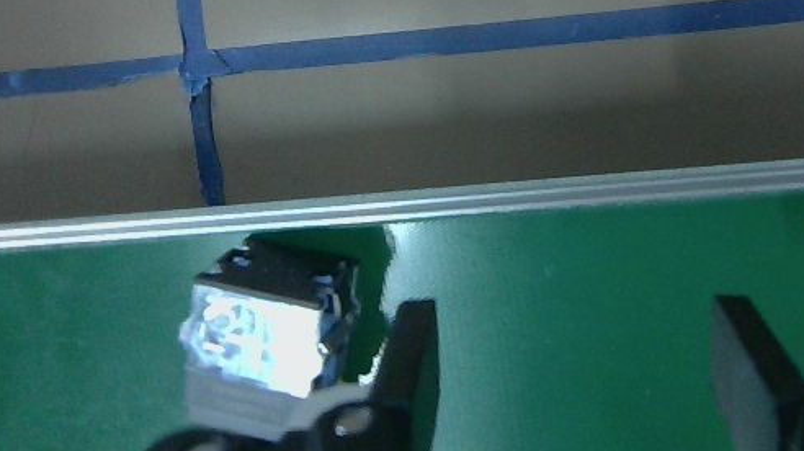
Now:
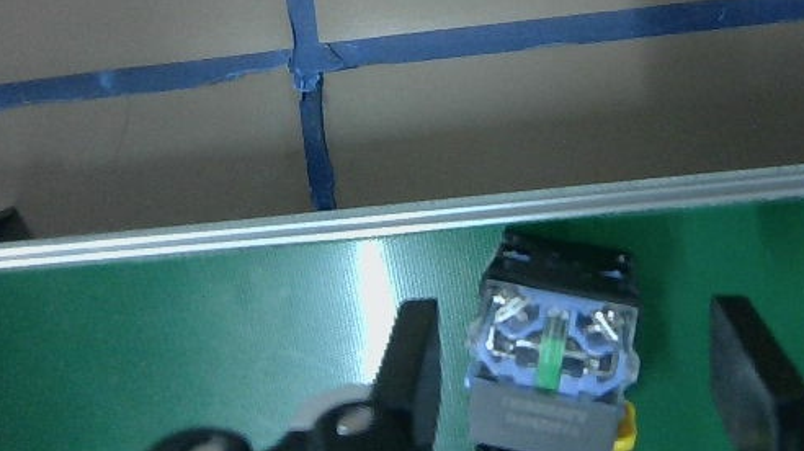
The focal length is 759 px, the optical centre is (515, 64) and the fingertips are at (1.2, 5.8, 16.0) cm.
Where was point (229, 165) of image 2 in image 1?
[127, 162]
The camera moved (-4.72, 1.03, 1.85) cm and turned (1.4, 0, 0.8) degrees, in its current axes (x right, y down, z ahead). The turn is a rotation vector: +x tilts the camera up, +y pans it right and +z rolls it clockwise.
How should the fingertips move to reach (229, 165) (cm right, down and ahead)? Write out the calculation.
Match in image 1: (127, 162)
Lens distortion: small
Without the rotation = (127, 162) rotated by (-1.4, 0, -0.8) degrees = (127, 186)
Parallax in x = 127 - 229 = -102 px
Pixels from centre = 127 - 515 = -388 px
Depth = (focal length * move right - pixels from centre * move ahead) / parallax = (759 * (-4.72) - (-388) * 1.85) / (-102) = (-3582.48 - (-717.8)) / (-102) = -2864.68 / (-102) = 28.1 cm
Right of the camera = (x - centre x) * depth / focal length = (229 - 515) * 28.1 / 759 = -10.6 cm
Down from the camera = (y - centre y) * depth / focal length = (165 - 64) * 28.1 / 759 = 3.7 cm
Offset = (right, down, depth) - fingertips = (-10.6, 3.7, 28.1) - (1.2, 5.8, 16.0) = (-11.8, -2.1, 12.1) cm
Would the fingertips close on that exact spot? no
